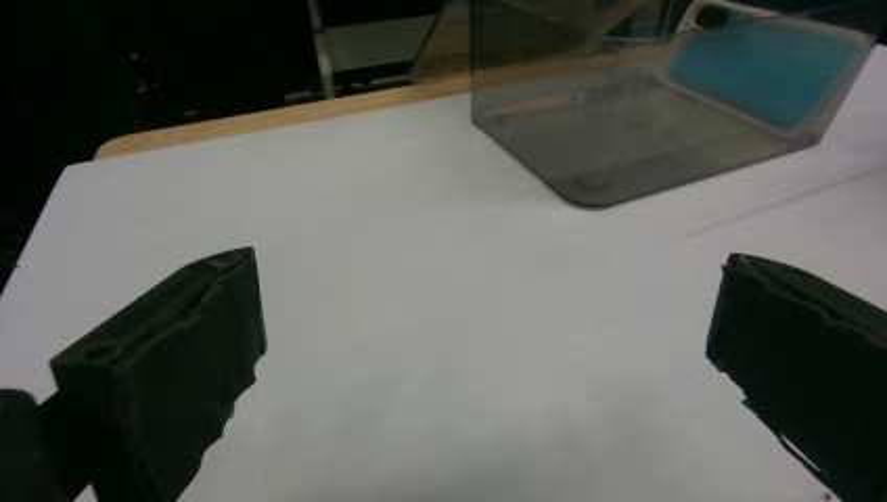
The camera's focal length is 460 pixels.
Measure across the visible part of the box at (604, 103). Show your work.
True size ≈ 25.5 cm
Opposite edges: (471, 103), (839, 103)
Size in the image = 839 - 471 = 368 px
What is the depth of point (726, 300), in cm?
8.6
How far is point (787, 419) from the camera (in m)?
0.07
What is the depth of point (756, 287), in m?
0.08
